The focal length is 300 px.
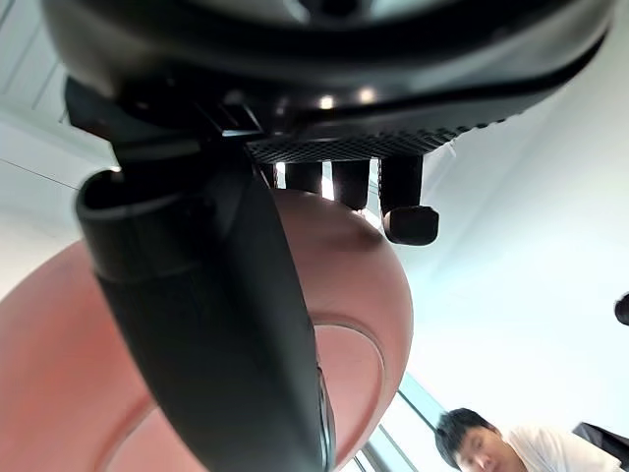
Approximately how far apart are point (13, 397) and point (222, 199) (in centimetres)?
7.1

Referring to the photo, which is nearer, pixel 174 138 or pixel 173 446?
pixel 174 138

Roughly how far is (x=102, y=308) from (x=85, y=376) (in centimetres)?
1.6

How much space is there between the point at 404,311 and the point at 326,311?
0.051 m

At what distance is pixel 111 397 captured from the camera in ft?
0.243

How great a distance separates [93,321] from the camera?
0.073 meters

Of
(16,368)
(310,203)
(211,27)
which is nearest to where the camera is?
(211,27)

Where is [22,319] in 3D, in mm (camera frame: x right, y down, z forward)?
(-69, 18, 68)

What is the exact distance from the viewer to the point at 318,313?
4.28 inches

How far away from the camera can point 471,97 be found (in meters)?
0.054

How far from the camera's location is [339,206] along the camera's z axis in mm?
116

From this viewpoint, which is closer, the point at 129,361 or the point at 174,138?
the point at 174,138

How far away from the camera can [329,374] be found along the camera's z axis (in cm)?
12.6

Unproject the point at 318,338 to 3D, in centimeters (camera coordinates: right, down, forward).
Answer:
(-0.1, 3.8, 11.4)

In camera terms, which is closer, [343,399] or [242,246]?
[242,246]

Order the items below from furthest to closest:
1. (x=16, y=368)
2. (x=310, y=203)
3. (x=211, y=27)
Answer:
(x=310, y=203)
(x=16, y=368)
(x=211, y=27)

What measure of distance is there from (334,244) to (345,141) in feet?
0.141

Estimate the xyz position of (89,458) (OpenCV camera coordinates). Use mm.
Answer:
(-57, 54, 73)

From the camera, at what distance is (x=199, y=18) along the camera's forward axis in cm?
3.9

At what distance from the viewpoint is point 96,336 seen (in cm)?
7.3

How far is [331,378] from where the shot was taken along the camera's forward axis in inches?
5.05

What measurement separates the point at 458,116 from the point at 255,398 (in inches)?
2.76
